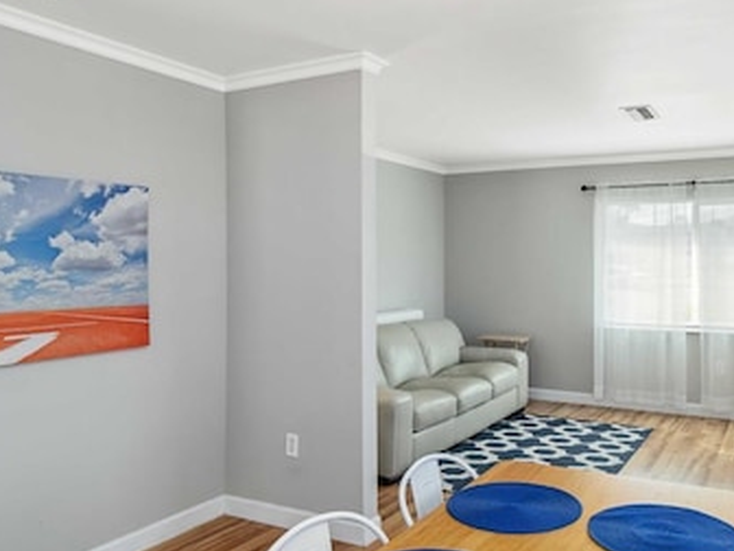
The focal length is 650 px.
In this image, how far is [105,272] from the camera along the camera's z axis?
3235 mm

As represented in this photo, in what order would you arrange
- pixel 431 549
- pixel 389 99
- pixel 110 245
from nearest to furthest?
pixel 431 549, pixel 110 245, pixel 389 99

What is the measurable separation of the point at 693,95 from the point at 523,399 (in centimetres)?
327

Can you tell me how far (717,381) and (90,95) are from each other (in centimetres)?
527

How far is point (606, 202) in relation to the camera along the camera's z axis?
5.98 m

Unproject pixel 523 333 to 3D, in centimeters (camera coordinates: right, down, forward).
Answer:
(165, 60, 657)

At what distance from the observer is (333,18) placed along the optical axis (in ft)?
9.14

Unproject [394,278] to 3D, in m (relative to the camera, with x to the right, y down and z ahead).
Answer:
(0.30, 0.03, 6.23)

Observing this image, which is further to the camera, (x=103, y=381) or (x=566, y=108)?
(x=566, y=108)

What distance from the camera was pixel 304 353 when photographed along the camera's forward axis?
349cm

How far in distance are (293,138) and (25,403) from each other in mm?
1709

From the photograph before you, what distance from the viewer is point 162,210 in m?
3.49

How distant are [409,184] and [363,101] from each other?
3.16 metres

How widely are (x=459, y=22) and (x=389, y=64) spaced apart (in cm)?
69

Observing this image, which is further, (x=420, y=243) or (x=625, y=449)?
(x=420, y=243)

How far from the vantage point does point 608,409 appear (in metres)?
5.93

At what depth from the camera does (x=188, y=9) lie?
2.79m

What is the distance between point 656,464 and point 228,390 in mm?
2930

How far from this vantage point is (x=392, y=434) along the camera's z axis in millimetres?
4214

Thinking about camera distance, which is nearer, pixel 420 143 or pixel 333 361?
pixel 333 361

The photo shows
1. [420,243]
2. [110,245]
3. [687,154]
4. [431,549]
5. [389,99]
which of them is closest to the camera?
[431,549]

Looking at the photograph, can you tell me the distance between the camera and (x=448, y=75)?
3.51 meters

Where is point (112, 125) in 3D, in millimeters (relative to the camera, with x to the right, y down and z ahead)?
(-1163, -707, 3284)
